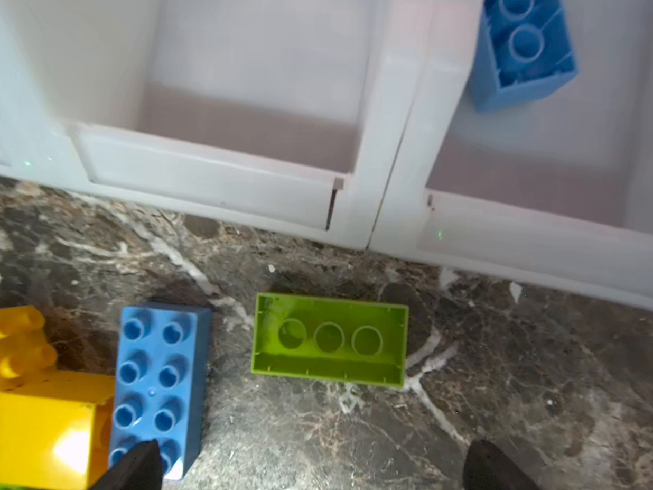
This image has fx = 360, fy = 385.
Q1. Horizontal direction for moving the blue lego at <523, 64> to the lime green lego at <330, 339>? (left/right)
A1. left

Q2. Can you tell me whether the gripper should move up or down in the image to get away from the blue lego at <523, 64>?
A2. down

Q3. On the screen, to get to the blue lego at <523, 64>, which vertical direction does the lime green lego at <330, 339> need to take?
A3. up

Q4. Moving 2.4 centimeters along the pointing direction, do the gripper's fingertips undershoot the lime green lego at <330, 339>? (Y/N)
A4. Y

